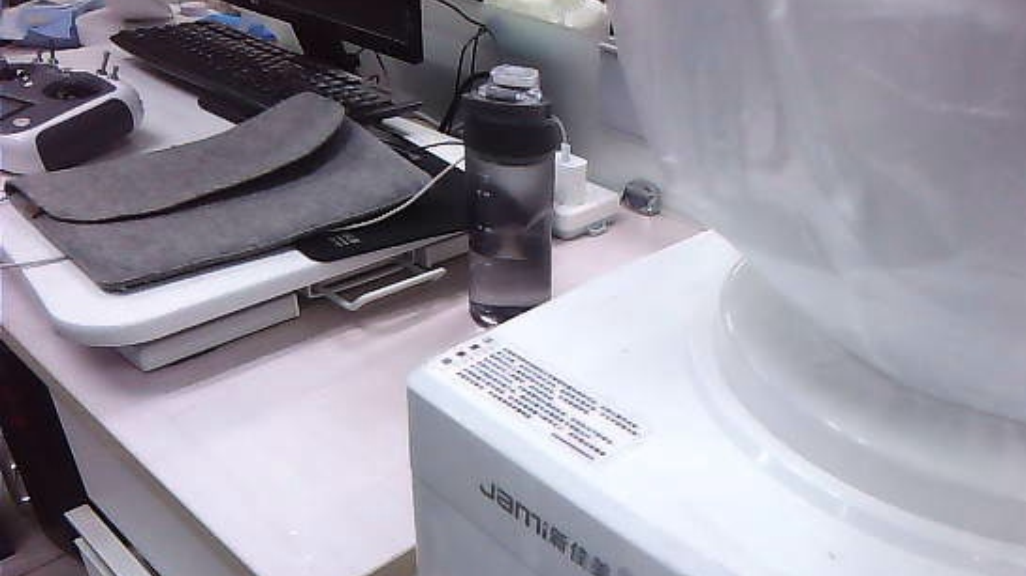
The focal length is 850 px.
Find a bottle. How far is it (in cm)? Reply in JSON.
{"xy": [513, 134], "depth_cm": 63.2}
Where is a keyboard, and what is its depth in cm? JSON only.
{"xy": [240, 72], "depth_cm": 96.1}
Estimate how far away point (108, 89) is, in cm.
81.4
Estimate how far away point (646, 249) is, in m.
0.877
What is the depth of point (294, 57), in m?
1.016
